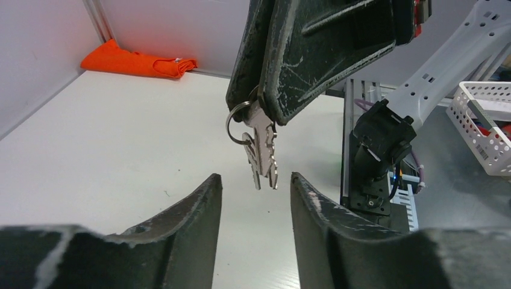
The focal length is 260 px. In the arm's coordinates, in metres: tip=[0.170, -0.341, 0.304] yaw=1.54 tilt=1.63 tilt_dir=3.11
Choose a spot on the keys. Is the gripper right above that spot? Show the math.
Keys: at (263, 153)
Where the gripper would land: (256, 177)
Offset right in the picture ≈ 0.004 m
Offset up in the picture ≈ -0.019 m (as if seen from straight overhead; perspective puts the point's pixel above the landing spot)
Picture right, in the arm's axes = (cos(yaw), sin(yaw)) = (cos(1.54), sin(1.54)) = (0.031, 1.000)
Picture up, in the arm's axes = (-sin(yaw), cos(yaw)) = (-1.000, 0.031)
Move = offset right × picture right + offset up × picture up = 0.004 × (0.031, 1.000) + (-0.019) × (-1.000, 0.031) = (0.019, 0.003) m
Goal = tip + move = (0.170, -0.341) + (0.019, 0.003) = (0.189, -0.338) m
Length of the move = √(0.019² + 0.003²) = 0.019 m
Lined up (within 0.02 m)? 0.019 < 0.02, so yes
